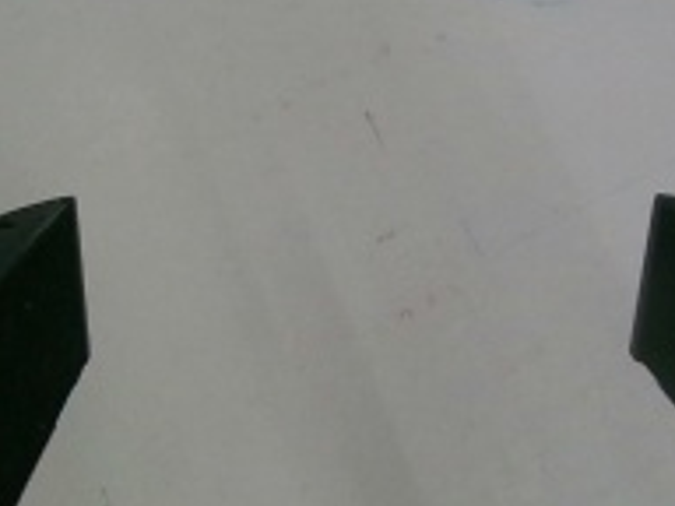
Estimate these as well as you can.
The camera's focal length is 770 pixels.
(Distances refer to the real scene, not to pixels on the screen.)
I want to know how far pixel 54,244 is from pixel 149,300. Approximately 6.8 in
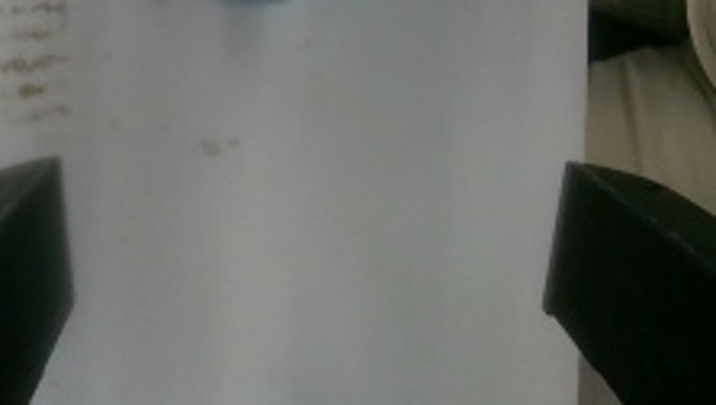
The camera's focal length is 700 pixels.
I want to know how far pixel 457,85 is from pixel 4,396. Approximately 10.1 in
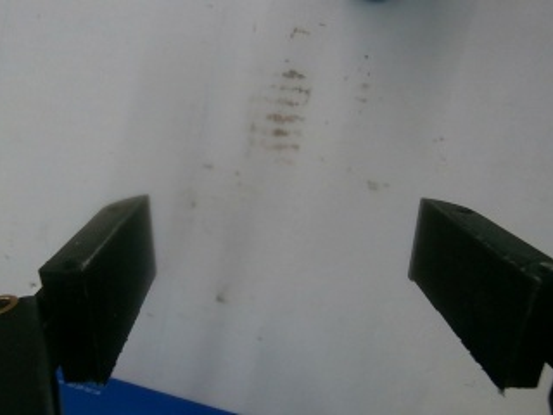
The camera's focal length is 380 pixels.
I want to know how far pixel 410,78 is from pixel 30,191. Approximately 12.3 in
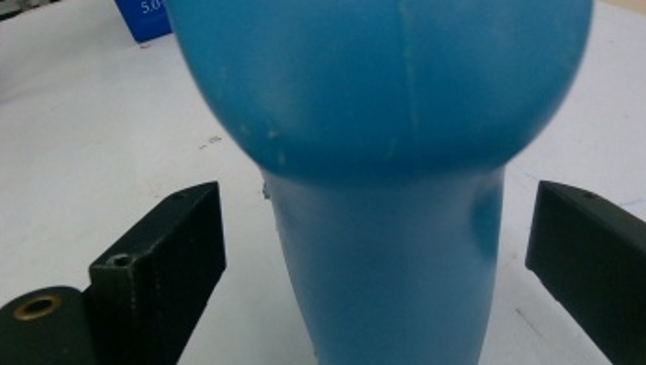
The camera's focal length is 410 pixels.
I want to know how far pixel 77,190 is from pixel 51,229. Approximately 1.2 in
